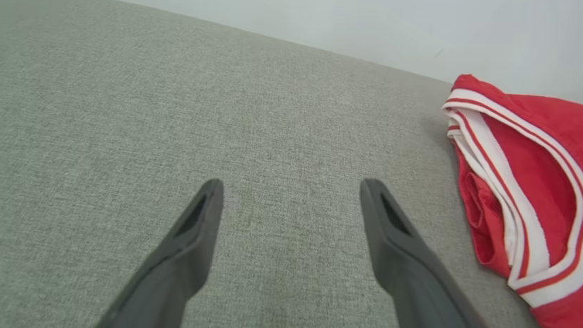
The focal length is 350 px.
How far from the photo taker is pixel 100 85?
9.13 inches

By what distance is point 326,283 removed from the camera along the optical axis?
0.544 feet

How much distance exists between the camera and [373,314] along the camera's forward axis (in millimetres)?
162

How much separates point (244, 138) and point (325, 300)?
0.364 ft

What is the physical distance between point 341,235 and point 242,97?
13.3 cm

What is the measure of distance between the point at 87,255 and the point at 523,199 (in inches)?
9.64

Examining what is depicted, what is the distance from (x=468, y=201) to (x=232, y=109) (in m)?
0.171

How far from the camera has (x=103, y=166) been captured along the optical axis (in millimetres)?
182

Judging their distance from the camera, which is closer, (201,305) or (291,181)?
(201,305)

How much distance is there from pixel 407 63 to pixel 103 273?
1.944 feet

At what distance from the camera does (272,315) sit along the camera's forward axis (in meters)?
0.150

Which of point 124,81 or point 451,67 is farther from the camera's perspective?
point 451,67

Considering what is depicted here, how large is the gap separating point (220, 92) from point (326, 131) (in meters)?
0.085

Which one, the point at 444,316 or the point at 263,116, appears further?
the point at 263,116

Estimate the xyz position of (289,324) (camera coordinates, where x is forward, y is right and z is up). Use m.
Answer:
(0.149, -0.001, -0.069)

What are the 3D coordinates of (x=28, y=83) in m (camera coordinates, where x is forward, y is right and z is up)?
(0.218, -0.174, 0.054)

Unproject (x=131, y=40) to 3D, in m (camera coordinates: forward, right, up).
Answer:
(0.296, -0.141, 0.109)

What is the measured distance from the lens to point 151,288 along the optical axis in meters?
0.068

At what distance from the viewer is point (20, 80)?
0.219 metres

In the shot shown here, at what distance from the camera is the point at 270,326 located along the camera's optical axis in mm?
147

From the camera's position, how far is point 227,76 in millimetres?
282

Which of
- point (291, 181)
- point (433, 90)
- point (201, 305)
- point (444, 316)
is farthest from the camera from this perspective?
point (433, 90)

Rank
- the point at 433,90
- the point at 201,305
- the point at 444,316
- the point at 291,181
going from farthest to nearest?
the point at 433,90 > the point at 291,181 > the point at 201,305 > the point at 444,316
